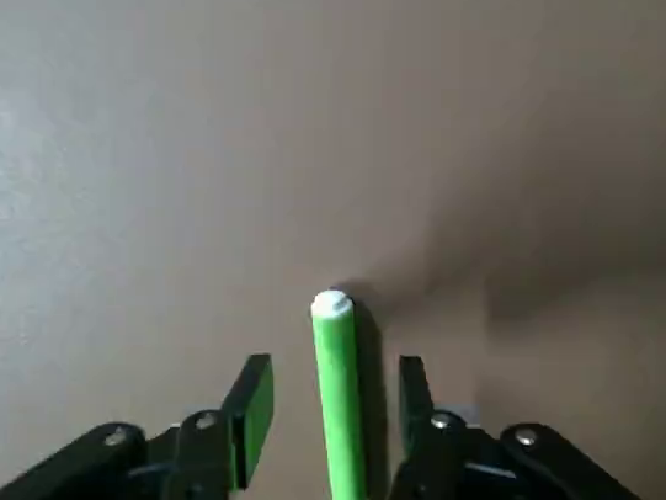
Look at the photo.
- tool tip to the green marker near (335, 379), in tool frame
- 2 millimetres to the left, 10 millimetres down and 18 millimetres forward
